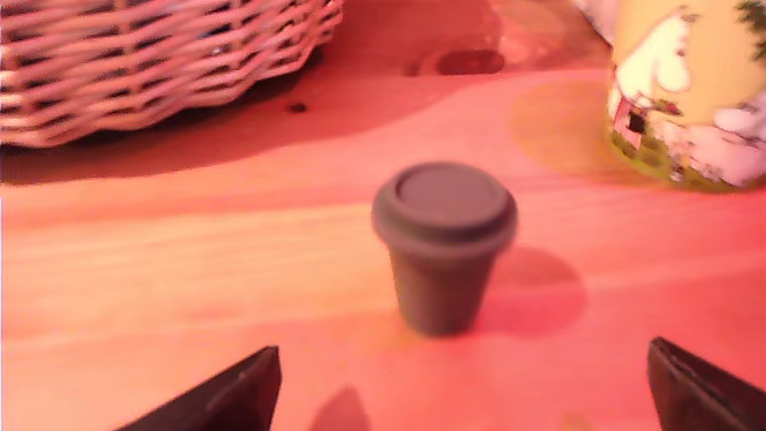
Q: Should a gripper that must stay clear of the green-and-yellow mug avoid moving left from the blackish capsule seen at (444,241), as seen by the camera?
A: no
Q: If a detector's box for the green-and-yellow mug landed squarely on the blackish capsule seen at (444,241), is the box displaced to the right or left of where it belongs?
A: left
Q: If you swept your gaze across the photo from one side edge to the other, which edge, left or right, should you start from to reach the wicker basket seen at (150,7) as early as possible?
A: left
